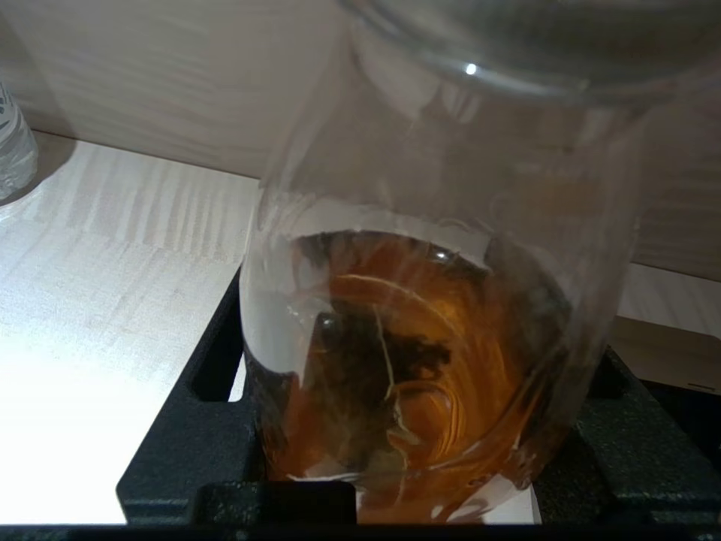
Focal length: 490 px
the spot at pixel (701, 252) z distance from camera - 311mm
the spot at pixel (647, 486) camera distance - 67mm
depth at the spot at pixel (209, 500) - 63mm
